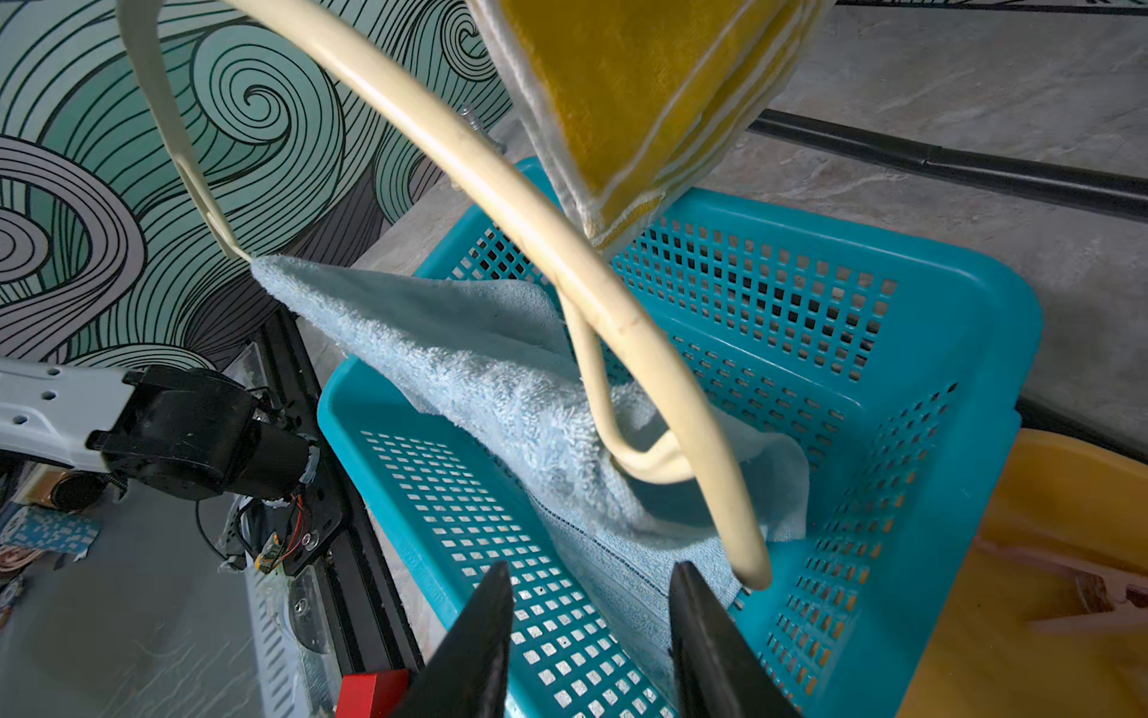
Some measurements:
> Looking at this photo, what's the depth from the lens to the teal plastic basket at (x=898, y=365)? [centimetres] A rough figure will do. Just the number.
22
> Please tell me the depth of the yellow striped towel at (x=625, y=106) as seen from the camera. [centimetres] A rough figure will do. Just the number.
14
